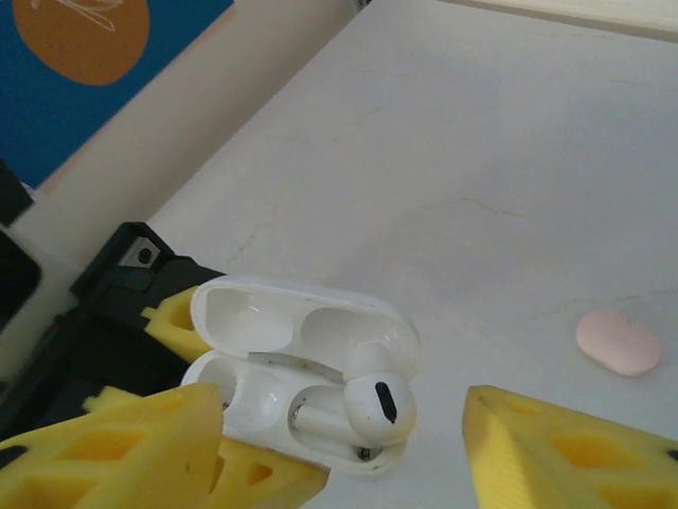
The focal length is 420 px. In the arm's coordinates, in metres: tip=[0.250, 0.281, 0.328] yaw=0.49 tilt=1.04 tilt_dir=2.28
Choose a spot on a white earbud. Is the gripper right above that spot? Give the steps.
White earbud: pixel (376, 408)
Where the gripper would land: (343, 403)
Gap right in the image ≈ 0.008 m
Gap up in the image ≈ -0.001 m
Image right, in the arm's axes = (cos(yaw), sin(yaw)) = (cos(0.49), sin(0.49)) = (0.882, 0.471)
Image up, in the arm's axes = (-sin(yaw), cos(yaw)) = (-0.471, 0.882)
Move = gap right × image right + gap up × image up = 0.008 × (0.882, 0.471) + (-0.001) × (-0.471, 0.882) = (0.008, 0.003) m
Goal = tip + move = (0.250, 0.281) + (0.008, 0.003) = (0.258, 0.284) m
Distance to move = √(0.008² + 0.003²) = 0.009 m
Lined up (within 0.02 m)? 0.009 < 0.02, so yes
